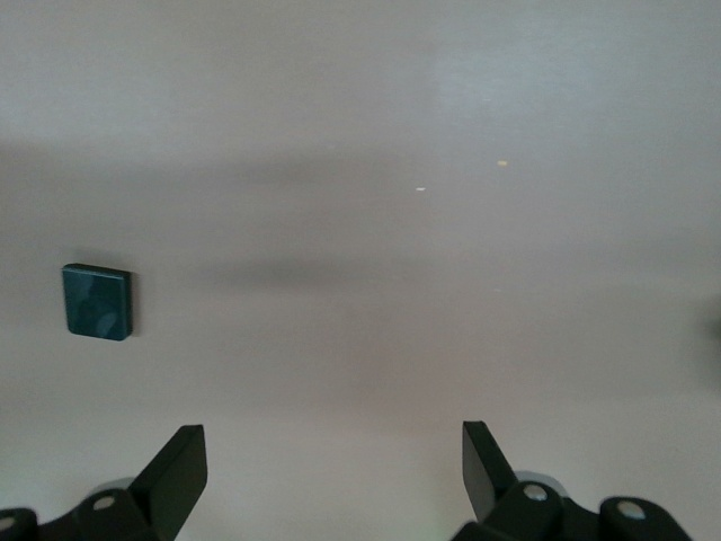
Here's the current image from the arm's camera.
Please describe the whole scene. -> A smooth, pale grey surface fills most of the view, with soft shadows and a few tiny specks on it. A small, dark teal, glossy square object with rounded corners sits toward the left. Two black gripper fingers reach in from the bottom edge, with nothing held between them.
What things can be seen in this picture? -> Dark teal square object, two black gripper fingers, pale surface, tiny specks
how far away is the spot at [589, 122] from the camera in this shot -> 40.5 cm
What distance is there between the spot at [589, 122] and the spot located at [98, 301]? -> 54.7 cm
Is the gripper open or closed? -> It is open.
